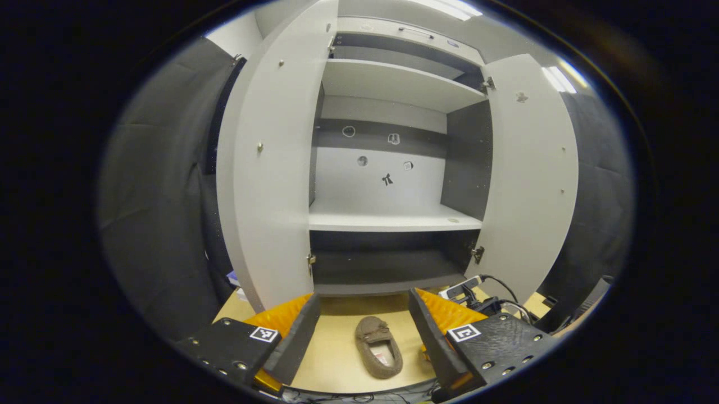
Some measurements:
Which of the spot at pixel (460, 263) and the spot at pixel (478, 93) is at the greater distance from the camera?
Options: the spot at pixel (460, 263) | the spot at pixel (478, 93)
the spot at pixel (460, 263)
the spot at pixel (212, 184) further from lens than the spot at pixel (469, 257)
Options: Yes | No
Yes
Work out how far the spot at pixel (296, 304) is from the camera's viewpoint.
Options: 11cm | 18cm | 52cm | 31cm
11cm
